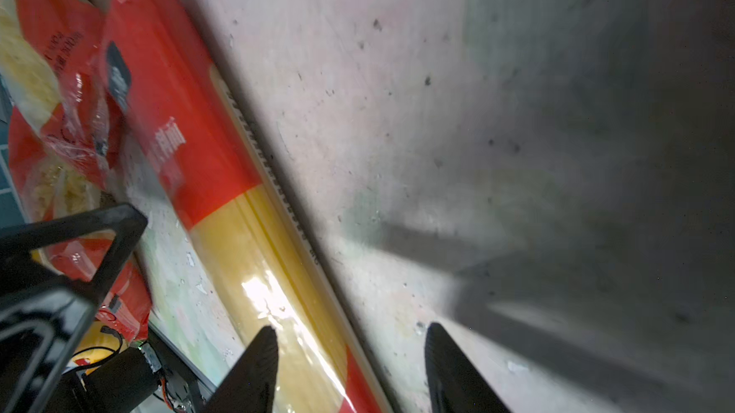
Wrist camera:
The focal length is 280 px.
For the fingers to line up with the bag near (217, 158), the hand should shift 5.0 centimeters to the left.
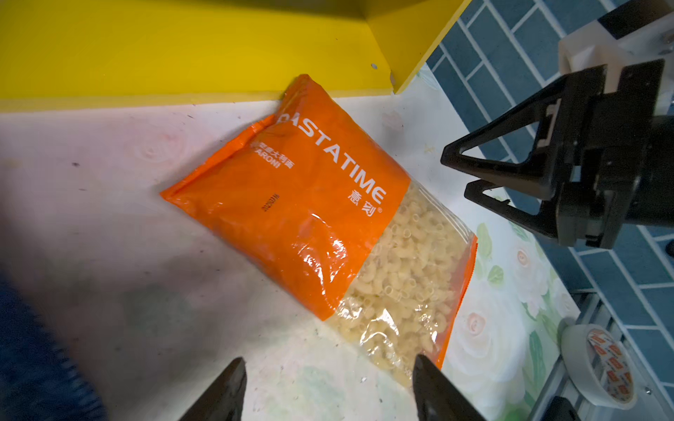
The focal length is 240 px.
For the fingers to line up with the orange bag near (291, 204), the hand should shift 2.6 centimeters to the left.
